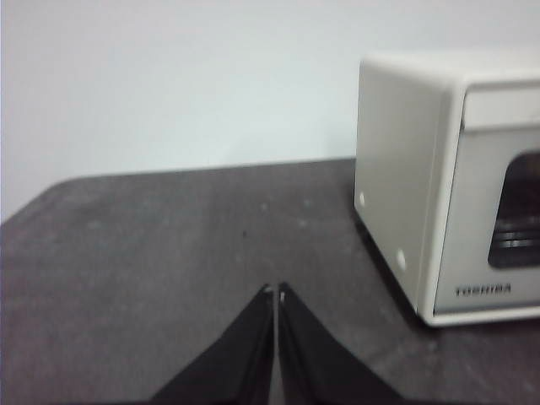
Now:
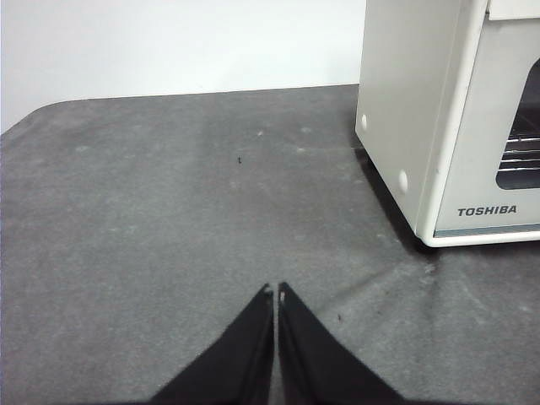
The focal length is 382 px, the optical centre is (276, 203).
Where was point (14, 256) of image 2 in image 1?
[25, 336]
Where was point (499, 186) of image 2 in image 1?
[493, 266]
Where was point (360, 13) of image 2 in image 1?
[355, 95]
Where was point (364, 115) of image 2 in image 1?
[361, 194]
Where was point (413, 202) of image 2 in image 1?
[412, 281]
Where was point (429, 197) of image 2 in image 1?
[426, 278]
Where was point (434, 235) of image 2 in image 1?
[434, 315]
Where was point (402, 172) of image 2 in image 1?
[400, 251]
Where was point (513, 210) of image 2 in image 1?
[508, 289]
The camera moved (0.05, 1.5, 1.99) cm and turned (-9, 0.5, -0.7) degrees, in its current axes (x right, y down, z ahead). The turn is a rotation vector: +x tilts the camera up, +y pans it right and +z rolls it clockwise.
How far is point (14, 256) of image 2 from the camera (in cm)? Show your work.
Same point in image 1: (25, 336)
Lens distortion: small
Without the rotation = (25, 336) rotated by (9, -0.5, 0.7) degrees = (29, 269)
Shift in x = 29 - 14 = 15 px
Pixels from centre = 29 - 276 = -247 px
Depth = (focal length × move right - pixels from centre × move ahead) / shift = (382 × 0.05 - (-247) × 1.99) / 15 = (19.1 - (-491.53)) / 15 = 510.63 / 15 = 34.0 cm
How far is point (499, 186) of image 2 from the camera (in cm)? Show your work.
Same point in image 1: (493, 266)
Lens distortion: small
Without the rotation = (493, 266) rotated by (9, -0.5, 0.7) degrees = (485, 208)
Shift in y = 208 - 186 = 22 px
Pixels from centre = 208 - 203 = 5 px
Depth = (focal length × move down - pixels from centre × move ahead) / shift = (382 × 1.5 - 5 × 1.99) / 22 = (573 - 9.95) / 22 = 563.05 / 22 = 25.6 cm
